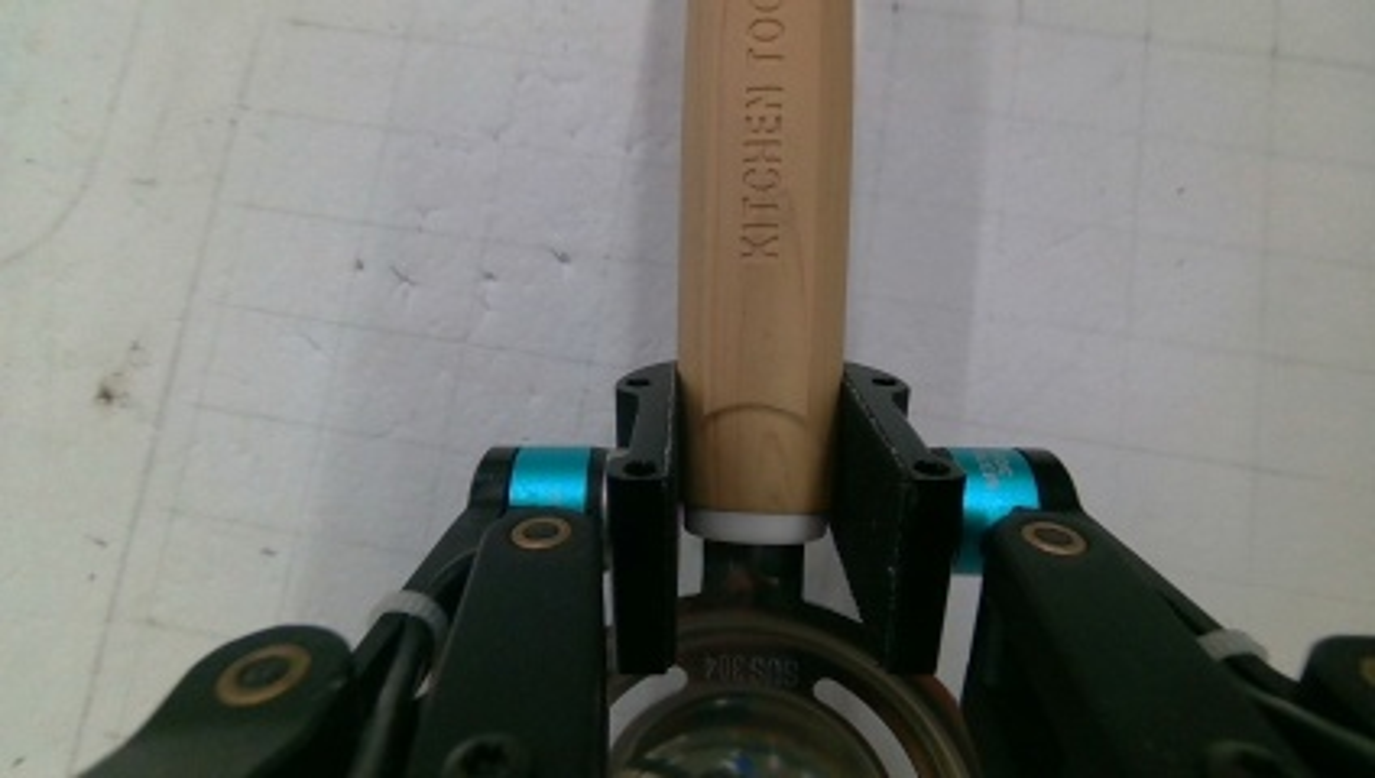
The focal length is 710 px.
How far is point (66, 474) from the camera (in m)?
0.129
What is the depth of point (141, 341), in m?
0.132
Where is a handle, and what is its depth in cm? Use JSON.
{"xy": [763, 244], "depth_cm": 8.1}
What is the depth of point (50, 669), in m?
0.124
